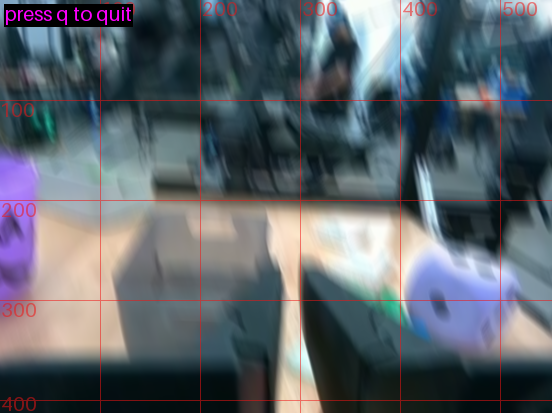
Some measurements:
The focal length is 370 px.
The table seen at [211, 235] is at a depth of 46.1 centimeters.
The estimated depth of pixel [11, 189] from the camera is 31.4 centimeters.
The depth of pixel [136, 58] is 42.5 centimeters.
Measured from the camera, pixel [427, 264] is 39.2 centimeters away.
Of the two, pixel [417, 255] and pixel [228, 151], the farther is pixel [228, 151].
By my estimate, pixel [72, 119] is 452.3 centimeters from the camera.
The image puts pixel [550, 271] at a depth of 240.2 centimeters.
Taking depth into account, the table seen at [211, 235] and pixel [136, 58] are 22.7 centimeters apart.
